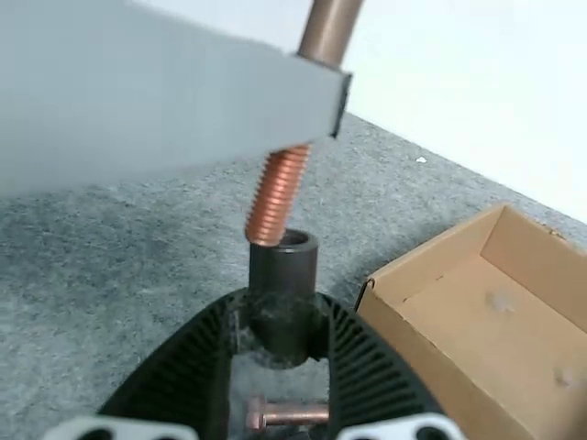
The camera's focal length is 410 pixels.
| the surface at x=501, y=269 range from camera | 32.6 cm. |
| the surface at x=245, y=330 distance to camera | 10.6 cm. |
| more remote of the surface at x=492, y=401 and the surface at x=565, y=312 | The surface at x=565, y=312. |
| the surface at x=501, y=145 depth (from camera) | 42.9 cm. |
| the surface at x=10, y=58 or the surface at x=435, y=384 farther away | The surface at x=435, y=384. |
| measured distance the surface at x=501, y=269 to the surface at x=435, y=384 | 15.1 cm. |
